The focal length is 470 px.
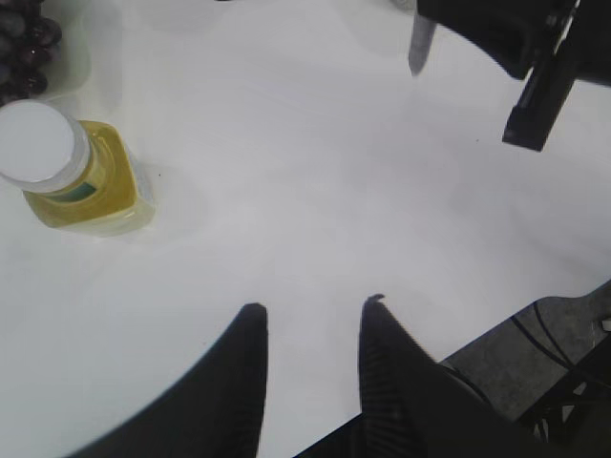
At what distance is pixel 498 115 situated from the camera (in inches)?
19.38

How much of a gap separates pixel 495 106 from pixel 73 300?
0.44 m

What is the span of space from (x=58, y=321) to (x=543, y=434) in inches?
19.83

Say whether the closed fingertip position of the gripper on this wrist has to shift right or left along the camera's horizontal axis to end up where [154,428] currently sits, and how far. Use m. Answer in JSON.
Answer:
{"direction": "left", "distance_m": 0.024}

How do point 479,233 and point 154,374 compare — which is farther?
point 479,233

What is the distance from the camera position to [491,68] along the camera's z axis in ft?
1.62

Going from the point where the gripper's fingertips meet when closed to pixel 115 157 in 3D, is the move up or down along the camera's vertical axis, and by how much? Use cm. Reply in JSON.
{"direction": "up", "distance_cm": 6.5}

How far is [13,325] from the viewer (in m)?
0.38

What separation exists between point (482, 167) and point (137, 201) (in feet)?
1.12

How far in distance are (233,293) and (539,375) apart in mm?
1175

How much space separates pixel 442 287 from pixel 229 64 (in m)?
0.30

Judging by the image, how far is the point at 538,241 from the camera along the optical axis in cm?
48.8

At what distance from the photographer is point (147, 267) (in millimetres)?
409

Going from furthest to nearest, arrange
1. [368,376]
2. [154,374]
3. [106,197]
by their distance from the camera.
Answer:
[154,374] → [106,197] → [368,376]

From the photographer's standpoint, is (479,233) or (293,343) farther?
(479,233)

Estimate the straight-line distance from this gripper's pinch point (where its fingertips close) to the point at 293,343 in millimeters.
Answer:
320

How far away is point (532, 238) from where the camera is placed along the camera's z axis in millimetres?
487

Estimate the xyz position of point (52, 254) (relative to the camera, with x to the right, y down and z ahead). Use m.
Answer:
(-0.211, 0.034, 0.395)

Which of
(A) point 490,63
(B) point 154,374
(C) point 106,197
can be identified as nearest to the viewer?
(C) point 106,197

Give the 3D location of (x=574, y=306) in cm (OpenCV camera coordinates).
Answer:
(71.1, 24.7, 125.7)

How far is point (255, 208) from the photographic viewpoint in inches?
17.01

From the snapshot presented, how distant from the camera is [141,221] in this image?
1.262ft

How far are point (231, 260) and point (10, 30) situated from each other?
239mm

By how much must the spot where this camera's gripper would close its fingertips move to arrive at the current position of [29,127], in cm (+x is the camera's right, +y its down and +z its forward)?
(-12.4, -7.0, 8.8)

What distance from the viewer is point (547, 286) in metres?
0.48

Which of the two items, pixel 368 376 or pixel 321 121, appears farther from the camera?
pixel 321 121

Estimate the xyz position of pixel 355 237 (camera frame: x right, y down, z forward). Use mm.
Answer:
(47, 22, 449)
